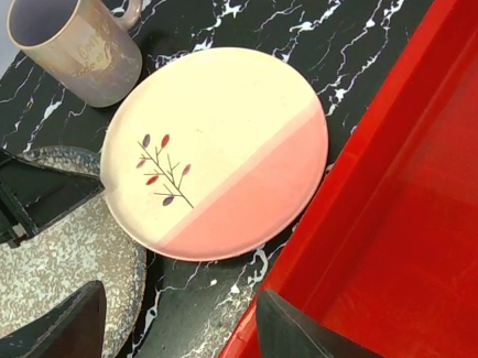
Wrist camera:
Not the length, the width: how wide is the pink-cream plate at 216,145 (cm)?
20.9 centimeters.
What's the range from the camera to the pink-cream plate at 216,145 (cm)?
39.3 centimeters.
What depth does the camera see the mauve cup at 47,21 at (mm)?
417 millimeters.
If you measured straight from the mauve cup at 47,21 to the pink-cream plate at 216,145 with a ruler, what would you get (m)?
0.208 meters.
